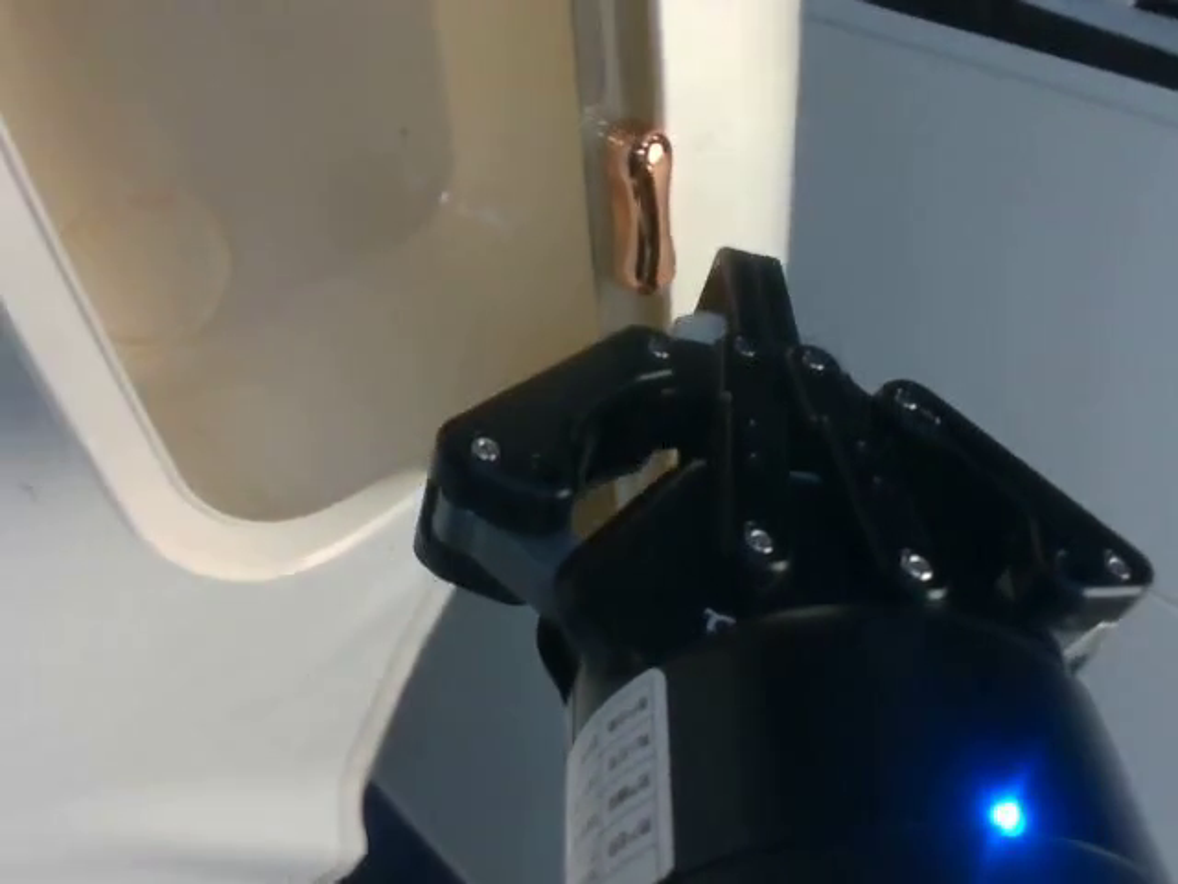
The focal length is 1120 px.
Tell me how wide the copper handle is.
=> 1.4 centimetres
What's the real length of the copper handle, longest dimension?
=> 4.3 centimetres
